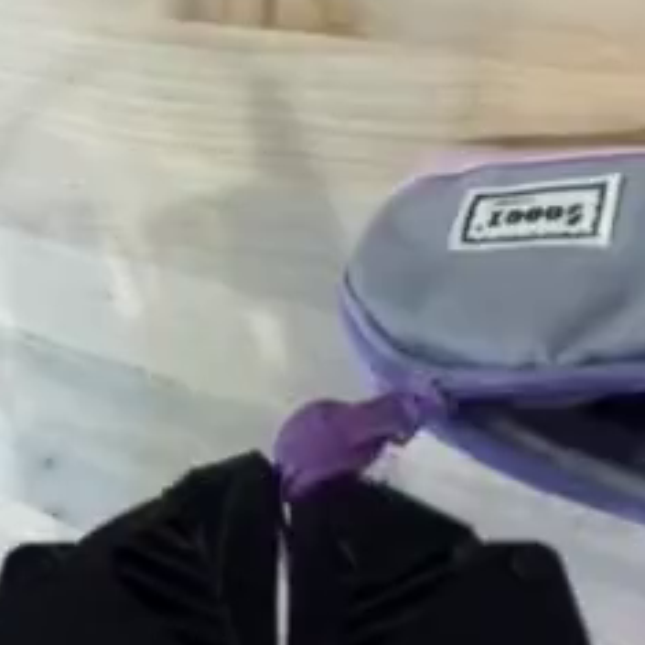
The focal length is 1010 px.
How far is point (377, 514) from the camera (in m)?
0.158
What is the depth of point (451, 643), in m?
0.130
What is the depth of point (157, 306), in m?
0.398
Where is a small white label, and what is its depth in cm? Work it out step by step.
Pixel: (539, 215)
Edges: (458, 214), (615, 209)
Apparent size = √((615 − 458)² + (214 − 209)²) = 157 px
Actual size ≈ 3.9 cm
Distance = focal length × actual size ÷ apparent size = 1010 × 3.9 ÷ 157 = 25.1 cm
